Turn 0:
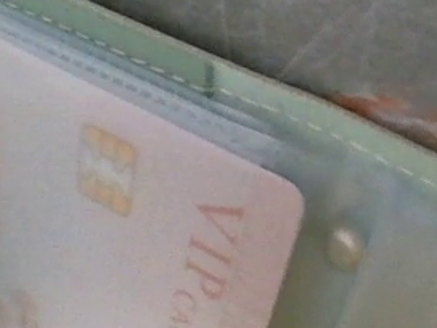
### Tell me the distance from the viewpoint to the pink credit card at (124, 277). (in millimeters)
~99 mm

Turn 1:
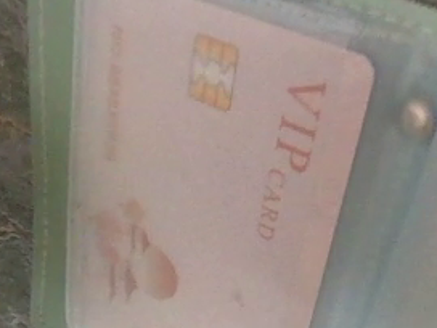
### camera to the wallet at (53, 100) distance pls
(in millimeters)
~150 mm

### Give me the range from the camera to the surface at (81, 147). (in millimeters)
~145 mm

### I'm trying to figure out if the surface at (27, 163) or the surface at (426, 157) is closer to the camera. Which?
the surface at (426, 157)

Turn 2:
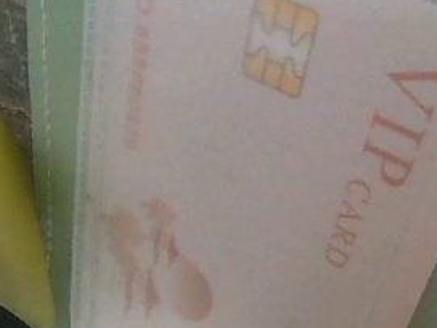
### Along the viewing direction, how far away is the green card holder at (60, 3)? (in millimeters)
~108 mm

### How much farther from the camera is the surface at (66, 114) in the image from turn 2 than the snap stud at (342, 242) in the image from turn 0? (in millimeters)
38 mm

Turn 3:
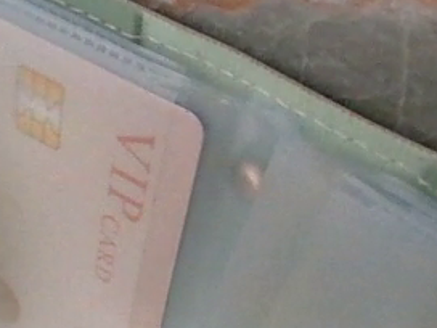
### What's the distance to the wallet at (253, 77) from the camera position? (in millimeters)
~83 mm

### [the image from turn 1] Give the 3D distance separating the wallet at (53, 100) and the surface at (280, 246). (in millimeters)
~66 mm

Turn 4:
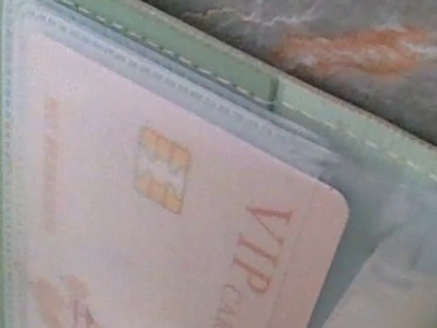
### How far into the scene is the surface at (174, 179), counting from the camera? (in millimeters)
~90 mm

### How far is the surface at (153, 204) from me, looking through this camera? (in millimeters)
~95 mm

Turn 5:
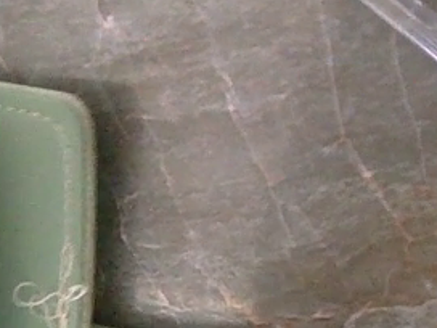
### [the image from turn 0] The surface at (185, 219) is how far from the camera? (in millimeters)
~88 mm

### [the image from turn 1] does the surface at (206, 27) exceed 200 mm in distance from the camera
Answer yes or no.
no

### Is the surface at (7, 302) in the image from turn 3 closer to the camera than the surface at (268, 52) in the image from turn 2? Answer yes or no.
no

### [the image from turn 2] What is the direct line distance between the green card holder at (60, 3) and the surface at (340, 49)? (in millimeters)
~52 mm

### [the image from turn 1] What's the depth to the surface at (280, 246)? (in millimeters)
~118 mm

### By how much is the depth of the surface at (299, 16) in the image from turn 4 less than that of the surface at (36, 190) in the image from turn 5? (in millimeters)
30 mm

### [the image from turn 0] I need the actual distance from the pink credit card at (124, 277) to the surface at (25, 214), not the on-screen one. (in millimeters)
~21 mm

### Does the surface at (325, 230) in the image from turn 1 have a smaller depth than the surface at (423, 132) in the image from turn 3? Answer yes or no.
no

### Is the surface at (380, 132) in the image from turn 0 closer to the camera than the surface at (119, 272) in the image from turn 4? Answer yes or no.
yes

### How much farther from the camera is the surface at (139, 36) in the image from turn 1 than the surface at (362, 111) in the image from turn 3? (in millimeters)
45 mm

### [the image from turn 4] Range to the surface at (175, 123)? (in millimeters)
~86 mm

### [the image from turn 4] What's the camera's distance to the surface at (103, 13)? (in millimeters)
~90 mm

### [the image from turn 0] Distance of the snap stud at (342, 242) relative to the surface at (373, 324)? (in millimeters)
~12 mm

